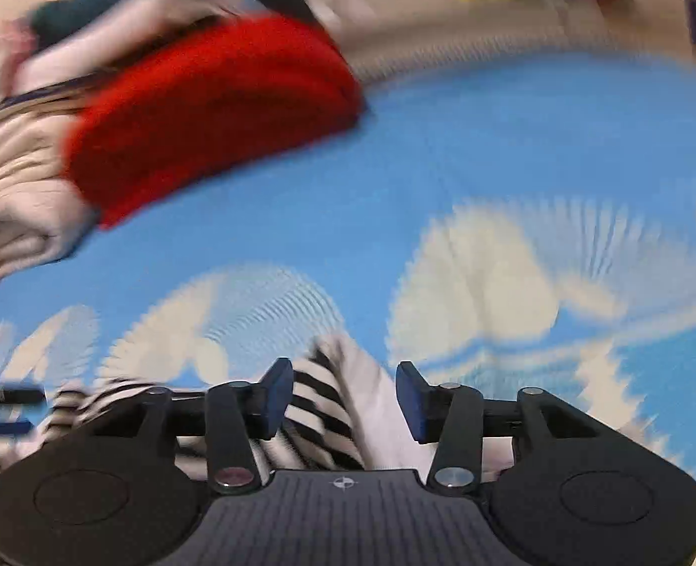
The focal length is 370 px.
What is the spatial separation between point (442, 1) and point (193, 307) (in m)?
1.081

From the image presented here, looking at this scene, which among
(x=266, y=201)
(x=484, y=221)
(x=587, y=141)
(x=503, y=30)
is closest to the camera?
(x=484, y=221)

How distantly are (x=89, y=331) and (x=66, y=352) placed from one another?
4.1cm

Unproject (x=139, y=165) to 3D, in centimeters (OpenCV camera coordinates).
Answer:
(-38.5, -21.6, 58.7)

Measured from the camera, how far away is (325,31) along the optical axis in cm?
59.5

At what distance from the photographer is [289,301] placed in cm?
29.7

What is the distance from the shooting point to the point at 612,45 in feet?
2.210

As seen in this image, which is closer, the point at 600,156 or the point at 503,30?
the point at 600,156

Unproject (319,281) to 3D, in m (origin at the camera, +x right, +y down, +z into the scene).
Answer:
(-0.023, -0.002, 0.303)

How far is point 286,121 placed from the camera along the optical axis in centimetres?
54.8

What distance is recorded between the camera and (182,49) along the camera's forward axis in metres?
0.497

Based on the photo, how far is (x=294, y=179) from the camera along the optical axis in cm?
48.1

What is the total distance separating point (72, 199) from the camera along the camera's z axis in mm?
621

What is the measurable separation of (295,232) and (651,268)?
0.322m

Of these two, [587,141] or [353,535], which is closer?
[353,535]

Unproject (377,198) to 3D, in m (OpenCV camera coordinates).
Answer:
(0.030, -0.087, 0.374)

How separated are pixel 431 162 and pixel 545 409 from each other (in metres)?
0.363

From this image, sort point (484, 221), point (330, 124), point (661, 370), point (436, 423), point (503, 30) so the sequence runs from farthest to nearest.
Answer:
point (503, 30) > point (330, 124) > point (484, 221) > point (661, 370) > point (436, 423)

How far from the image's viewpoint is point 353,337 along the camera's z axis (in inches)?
9.71

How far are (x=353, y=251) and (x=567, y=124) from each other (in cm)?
32.9

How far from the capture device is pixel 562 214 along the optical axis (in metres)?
0.267

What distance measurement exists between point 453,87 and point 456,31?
0.393 m

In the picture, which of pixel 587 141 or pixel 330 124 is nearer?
pixel 587 141
